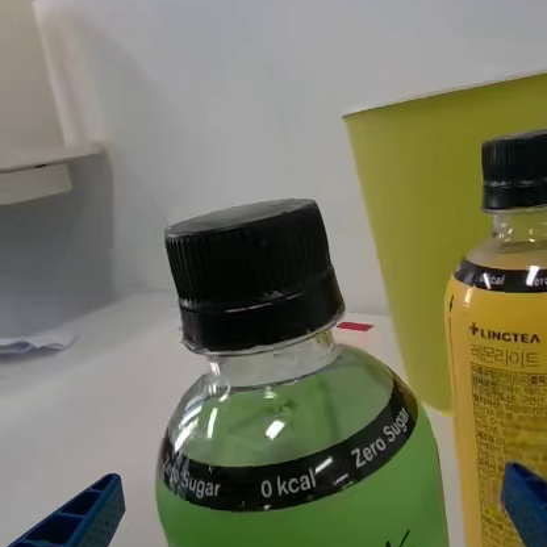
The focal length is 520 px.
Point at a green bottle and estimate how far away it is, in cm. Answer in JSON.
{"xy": [309, 530], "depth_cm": 8.8}
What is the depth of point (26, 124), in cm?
80.8
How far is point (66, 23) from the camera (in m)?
0.762
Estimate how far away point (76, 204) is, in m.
0.957
